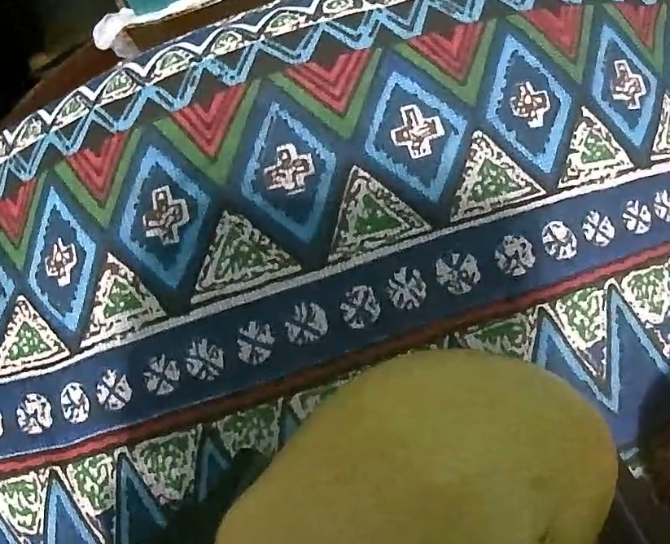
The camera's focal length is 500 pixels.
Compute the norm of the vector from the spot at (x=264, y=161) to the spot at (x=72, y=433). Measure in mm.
91 millimeters
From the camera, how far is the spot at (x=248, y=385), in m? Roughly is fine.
0.13 meters
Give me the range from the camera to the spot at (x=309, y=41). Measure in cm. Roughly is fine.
14 centimeters
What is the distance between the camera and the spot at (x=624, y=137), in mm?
130 millimeters
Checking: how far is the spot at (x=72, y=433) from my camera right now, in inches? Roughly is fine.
5 inches
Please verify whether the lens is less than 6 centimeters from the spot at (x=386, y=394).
No
